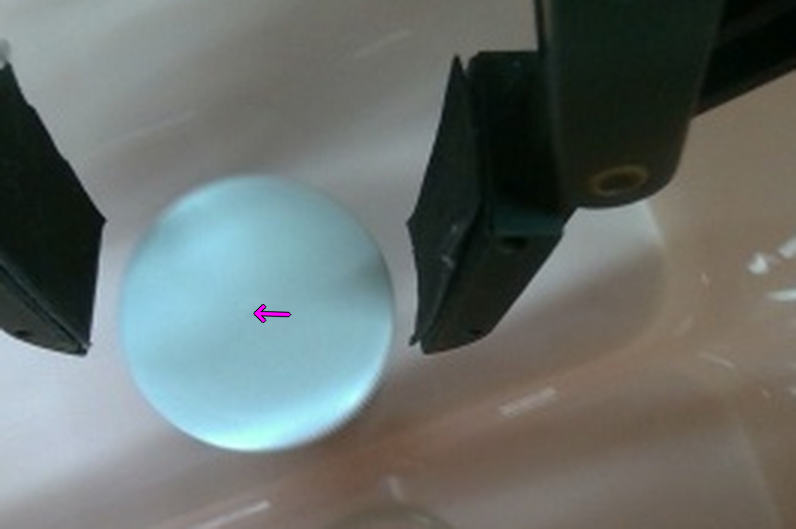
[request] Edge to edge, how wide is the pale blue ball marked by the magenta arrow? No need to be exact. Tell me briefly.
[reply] Something like 0.04 m.
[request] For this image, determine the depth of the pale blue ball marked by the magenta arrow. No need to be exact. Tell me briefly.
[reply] The camera is 0.09 m from the pale blue ball marked by the magenta arrow.
